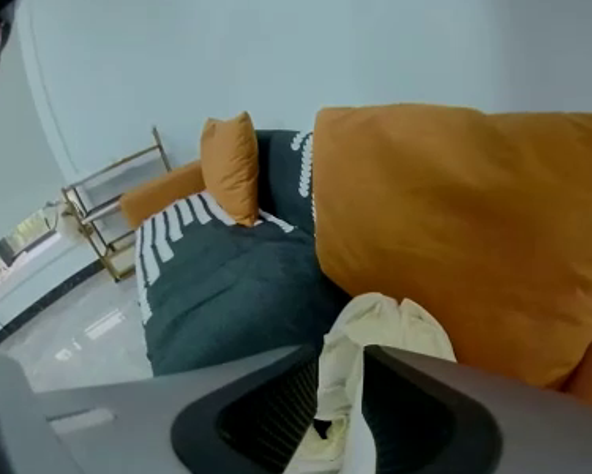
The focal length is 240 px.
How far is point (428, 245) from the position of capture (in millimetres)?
258

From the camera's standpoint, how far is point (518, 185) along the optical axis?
0.159 m

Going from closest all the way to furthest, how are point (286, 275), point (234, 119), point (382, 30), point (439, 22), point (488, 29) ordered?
point (488, 29), point (439, 22), point (382, 30), point (286, 275), point (234, 119)

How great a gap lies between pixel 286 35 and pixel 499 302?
0.765m

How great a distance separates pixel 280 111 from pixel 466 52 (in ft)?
1.882

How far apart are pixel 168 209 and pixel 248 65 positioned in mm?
798

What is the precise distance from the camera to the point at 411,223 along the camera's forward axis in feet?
0.896

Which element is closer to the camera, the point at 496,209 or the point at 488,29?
the point at 496,209

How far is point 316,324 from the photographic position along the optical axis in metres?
0.477

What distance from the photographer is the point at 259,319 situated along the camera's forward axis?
19.59 inches

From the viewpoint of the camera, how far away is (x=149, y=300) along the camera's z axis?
655 mm

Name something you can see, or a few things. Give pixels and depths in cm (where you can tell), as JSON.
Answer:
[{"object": "orange cushion", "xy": [491, 229], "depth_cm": 18.8}, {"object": "cream cloth", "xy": [390, 331]}, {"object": "dark seat", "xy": [229, 282], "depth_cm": 61.1}]

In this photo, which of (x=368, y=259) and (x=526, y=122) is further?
(x=368, y=259)

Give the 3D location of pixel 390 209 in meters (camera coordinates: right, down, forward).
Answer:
(0.124, -0.037, 0.298)

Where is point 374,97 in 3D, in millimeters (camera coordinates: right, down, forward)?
(153, -290, 430)

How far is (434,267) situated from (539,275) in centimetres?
11.9

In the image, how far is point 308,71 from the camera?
1.812 feet

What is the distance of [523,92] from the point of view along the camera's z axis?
20.8 cm
